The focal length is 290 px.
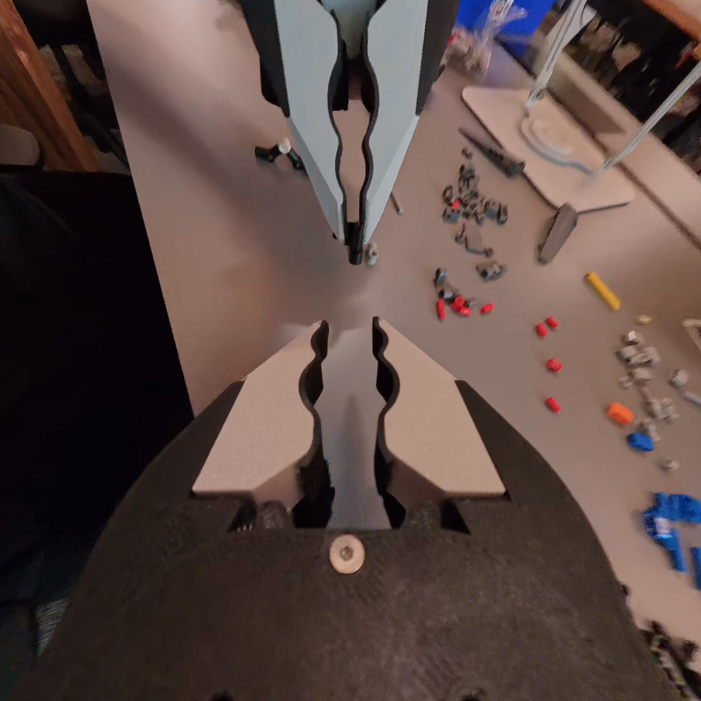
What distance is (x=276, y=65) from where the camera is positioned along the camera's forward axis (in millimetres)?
130

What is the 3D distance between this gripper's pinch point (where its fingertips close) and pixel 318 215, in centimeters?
12.9

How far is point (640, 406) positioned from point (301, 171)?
1.107 ft

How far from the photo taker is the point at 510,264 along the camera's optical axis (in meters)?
0.268

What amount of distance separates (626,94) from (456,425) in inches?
178.53

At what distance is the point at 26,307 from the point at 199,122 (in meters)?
0.193

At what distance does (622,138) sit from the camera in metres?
0.462

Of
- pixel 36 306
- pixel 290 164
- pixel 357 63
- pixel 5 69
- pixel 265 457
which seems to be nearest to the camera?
pixel 265 457

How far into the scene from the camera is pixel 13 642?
0.201m

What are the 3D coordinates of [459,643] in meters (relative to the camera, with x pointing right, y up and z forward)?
(0.015, -0.040, 0.040)

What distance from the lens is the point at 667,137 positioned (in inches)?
55.86

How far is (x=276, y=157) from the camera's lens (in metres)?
0.244

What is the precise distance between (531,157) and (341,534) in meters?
0.460

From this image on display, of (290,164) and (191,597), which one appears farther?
(290,164)

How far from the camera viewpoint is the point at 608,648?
43 mm

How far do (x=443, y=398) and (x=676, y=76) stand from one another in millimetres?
2131

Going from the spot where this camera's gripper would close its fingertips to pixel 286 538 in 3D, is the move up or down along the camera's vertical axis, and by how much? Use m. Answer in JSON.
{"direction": "down", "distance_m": 0.047}

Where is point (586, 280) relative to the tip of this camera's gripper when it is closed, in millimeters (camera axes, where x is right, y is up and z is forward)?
(228, 53, 133)

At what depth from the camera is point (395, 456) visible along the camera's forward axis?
7.0 centimetres

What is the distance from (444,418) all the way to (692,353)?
35.6 cm

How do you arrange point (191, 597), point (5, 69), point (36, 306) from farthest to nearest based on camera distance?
point (5, 69) → point (36, 306) → point (191, 597)

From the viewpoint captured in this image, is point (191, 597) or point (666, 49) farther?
point (666, 49)

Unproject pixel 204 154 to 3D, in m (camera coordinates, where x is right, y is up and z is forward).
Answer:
(-0.116, 0.156, 0.233)

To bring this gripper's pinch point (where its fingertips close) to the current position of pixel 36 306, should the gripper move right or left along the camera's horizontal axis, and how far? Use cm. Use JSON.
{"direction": "left", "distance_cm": 19.7}

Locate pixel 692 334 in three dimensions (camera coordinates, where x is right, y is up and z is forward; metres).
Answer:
(0.336, 0.015, 0.289)

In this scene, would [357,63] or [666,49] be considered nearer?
[357,63]

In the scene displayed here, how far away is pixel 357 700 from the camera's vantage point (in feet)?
0.119
